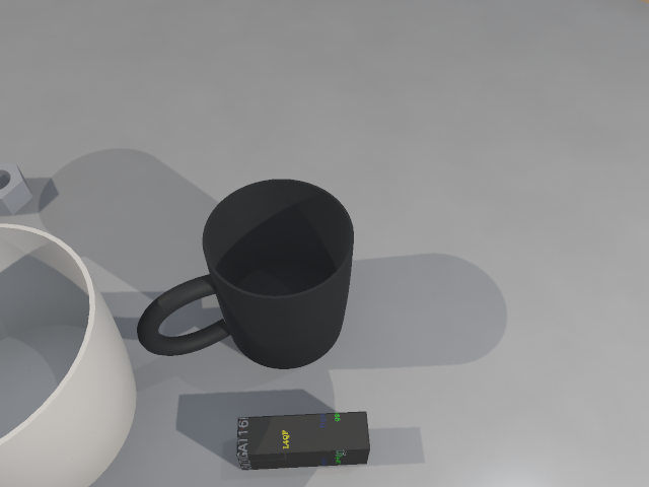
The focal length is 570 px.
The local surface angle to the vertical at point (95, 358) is 0 deg.
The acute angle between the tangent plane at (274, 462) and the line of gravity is 0 deg.
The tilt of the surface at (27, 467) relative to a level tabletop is 89 deg.
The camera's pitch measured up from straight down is 37 deg.
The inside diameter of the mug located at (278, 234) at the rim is 69 mm.
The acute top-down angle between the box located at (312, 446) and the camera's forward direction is 86 deg.
